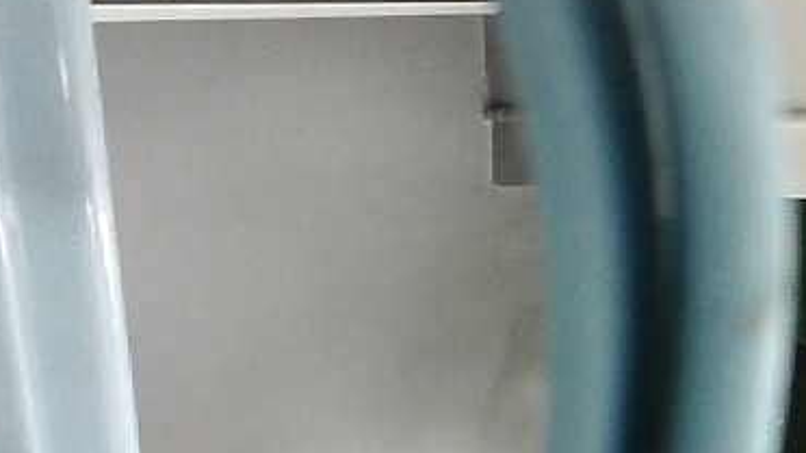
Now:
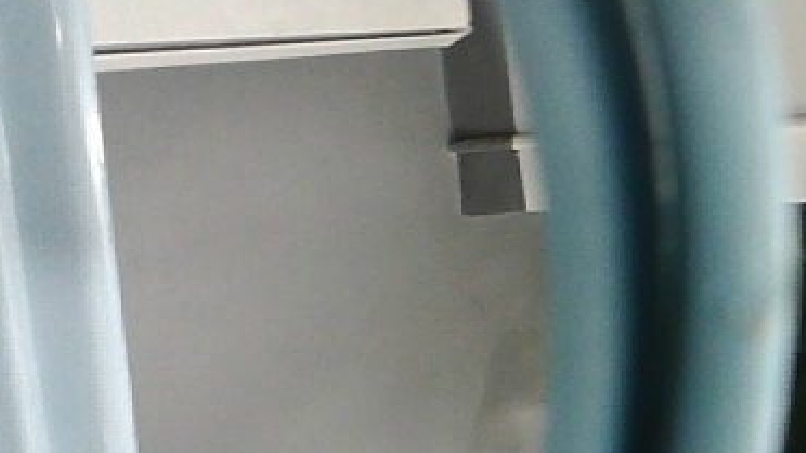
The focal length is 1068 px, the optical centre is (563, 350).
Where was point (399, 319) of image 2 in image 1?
[421, 287]
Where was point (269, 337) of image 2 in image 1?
[291, 297]
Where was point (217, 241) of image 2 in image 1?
[246, 198]
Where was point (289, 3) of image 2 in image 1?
out of view
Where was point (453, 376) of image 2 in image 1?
[470, 346]
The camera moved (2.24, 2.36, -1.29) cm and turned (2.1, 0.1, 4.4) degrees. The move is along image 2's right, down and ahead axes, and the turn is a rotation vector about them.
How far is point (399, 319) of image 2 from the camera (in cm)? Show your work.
Match in image 1: (421, 287)
Lens distortion: small
With the camera's turn undone = (421, 287) rotated by (-2.1, -0.1, -4.4) degrees = (416, 337)
Shift in y = 337 - 319 = 18 px
Pixels from centre = 337 - 350 = -13 px
Depth = (focal length * move down - pixels from centre * move ahead) / shift = (1068 * 2.36 - (-13) * (-1.29)) / 18 = (2520.48 - 16.77) / 18 = 2503.71 / 18 = 139.1 cm
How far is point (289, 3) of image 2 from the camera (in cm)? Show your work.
Match in image 1: out of view, so can't triangulate
Depth ~ 96.5 cm
